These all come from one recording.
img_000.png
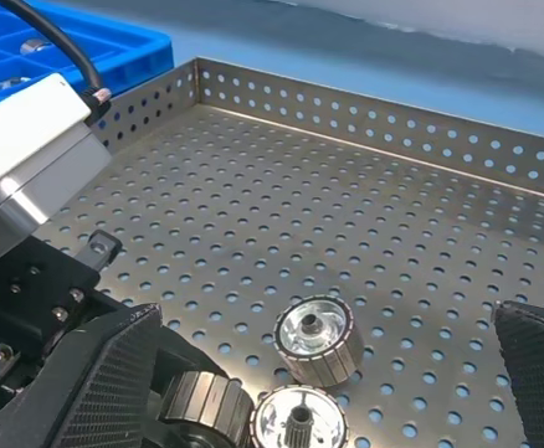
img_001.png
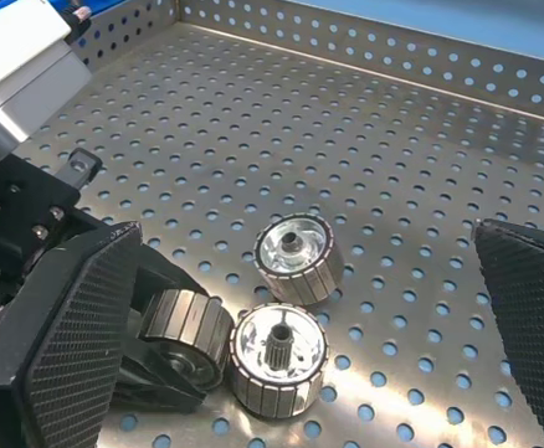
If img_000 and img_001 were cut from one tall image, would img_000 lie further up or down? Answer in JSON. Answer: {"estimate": "up"}
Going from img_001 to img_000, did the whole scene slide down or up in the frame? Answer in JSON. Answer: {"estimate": "down"}
